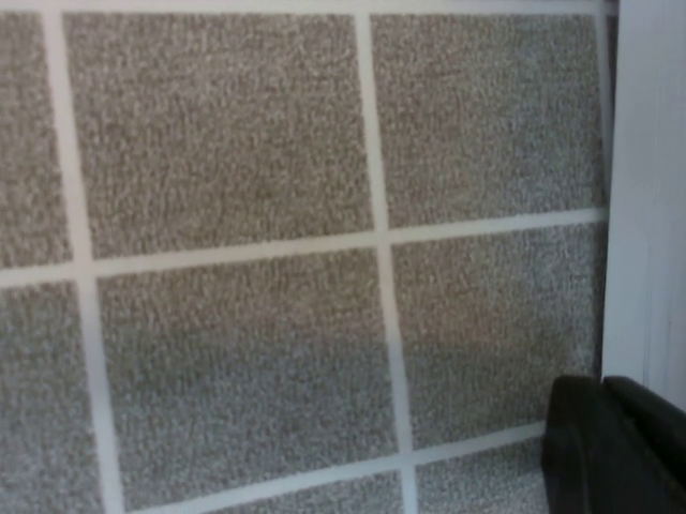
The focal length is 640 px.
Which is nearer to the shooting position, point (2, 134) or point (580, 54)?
point (2, 134)

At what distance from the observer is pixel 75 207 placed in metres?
0.10

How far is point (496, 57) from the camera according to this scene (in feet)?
0.38

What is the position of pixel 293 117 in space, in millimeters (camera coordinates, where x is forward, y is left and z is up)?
(104, 8, 23)

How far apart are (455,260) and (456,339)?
0.01 metres

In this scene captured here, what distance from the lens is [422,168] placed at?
4.37 inches

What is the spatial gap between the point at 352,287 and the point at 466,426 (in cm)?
3.4

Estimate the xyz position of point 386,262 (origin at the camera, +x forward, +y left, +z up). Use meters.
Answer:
(0.110, -0.007, -0.001)

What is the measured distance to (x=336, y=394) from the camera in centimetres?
10.9

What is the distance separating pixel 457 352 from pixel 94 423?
0.06 meters

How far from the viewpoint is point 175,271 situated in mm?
100

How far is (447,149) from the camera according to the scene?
112 millimetres

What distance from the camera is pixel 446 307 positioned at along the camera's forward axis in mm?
114

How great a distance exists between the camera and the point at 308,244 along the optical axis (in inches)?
4.16

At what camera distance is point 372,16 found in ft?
0.35

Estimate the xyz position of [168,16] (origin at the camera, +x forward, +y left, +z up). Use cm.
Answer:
(9.7, 2.6, 3.7)

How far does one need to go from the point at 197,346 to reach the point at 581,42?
0.09m

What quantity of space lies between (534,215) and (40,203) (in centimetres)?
8.3

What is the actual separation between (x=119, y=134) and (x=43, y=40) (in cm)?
1.6
